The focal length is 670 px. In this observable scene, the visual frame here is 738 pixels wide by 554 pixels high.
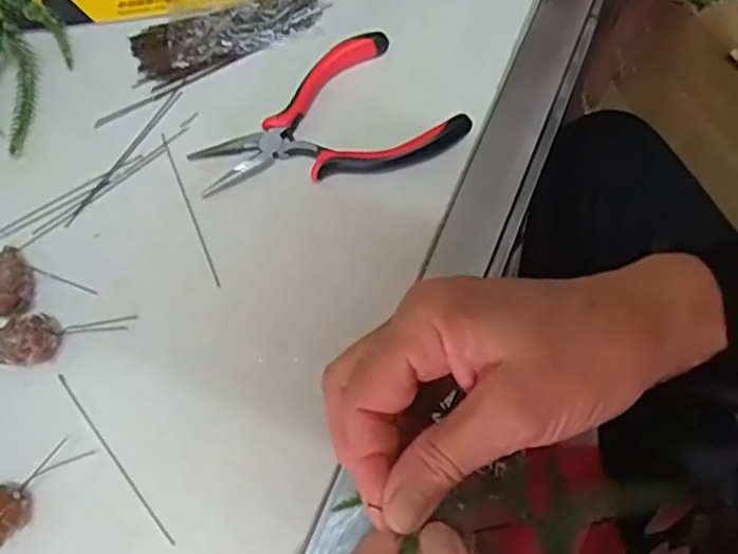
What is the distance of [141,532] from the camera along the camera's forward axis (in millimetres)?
300

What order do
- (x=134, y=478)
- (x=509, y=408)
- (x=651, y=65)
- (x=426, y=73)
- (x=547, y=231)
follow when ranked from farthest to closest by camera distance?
(x=651, y=65)
(x=547, y=231)
(x=426, y=73)
(x=134, y=478)
(x=509, y=408)

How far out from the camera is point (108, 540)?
0.299m

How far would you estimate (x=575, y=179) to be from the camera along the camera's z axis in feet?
1.799

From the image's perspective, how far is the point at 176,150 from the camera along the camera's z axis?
370 millimetres

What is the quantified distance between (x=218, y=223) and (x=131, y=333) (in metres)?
0.071

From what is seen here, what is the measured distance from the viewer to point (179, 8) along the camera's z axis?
15.72 inches

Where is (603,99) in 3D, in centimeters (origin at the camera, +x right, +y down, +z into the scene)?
(32.2, -24.3, 92.4)

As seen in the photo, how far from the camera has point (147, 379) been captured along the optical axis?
324mm

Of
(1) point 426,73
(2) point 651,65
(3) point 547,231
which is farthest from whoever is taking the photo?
(2) point 651,65

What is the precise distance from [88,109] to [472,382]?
0.927 ft

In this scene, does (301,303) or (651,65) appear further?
(651,65)

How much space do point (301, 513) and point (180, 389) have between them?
82mm

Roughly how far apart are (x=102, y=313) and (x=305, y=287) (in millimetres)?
103

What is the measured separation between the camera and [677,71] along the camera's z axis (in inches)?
30.01

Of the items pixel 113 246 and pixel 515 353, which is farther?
pixel 113 246

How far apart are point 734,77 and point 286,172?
576mm

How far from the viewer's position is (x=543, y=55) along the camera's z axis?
388 mm

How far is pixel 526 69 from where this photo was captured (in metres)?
0.387

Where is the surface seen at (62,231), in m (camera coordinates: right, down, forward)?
(-0.163, -0.024, 0.358)

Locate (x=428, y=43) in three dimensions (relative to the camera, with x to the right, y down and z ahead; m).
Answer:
(0.035, -0.135, 0.390)

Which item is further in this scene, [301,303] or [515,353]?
[301,303]

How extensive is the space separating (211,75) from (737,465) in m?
0.319
